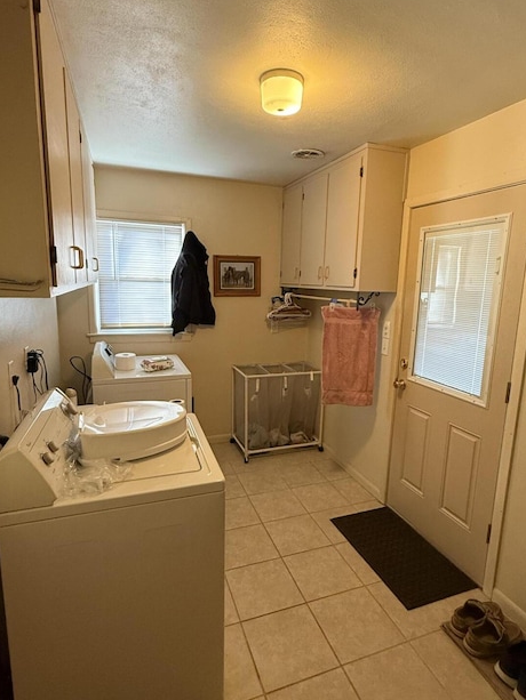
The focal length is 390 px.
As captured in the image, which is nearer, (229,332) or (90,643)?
(90,643)

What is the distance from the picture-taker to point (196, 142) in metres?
2.40

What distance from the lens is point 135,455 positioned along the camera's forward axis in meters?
1.40

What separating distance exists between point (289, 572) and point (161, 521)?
3.92ft

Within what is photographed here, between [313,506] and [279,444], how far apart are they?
88 cm

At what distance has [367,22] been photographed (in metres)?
1.23

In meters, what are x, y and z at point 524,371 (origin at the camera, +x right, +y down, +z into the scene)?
(1.20, 0.10, 1.74)

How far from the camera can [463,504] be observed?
6.86 ft

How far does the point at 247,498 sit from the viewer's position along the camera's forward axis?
9.13 ft

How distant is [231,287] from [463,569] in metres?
2.66

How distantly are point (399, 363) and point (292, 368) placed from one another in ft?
4.15

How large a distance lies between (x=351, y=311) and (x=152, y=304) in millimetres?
1738

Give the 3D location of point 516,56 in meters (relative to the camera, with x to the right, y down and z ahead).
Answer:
(0.92, -1.06, 1.36)

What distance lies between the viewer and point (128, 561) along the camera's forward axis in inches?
48.4

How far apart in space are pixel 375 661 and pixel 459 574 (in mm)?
767

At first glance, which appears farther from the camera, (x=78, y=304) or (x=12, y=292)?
(x=78, y=304)

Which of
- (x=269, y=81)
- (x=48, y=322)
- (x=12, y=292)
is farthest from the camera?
(x=48, y=322)

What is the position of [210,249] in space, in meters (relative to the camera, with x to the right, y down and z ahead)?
(-0.45, -0.89, 3.41)

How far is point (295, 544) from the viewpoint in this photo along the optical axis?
233cm

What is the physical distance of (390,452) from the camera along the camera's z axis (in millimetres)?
2666

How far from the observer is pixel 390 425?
8.68ft

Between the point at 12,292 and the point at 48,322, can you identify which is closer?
the point at 12,292

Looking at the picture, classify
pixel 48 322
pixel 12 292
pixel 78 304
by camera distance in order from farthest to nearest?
pixel 78 304 → pixel 48 322 → pixel 12 292
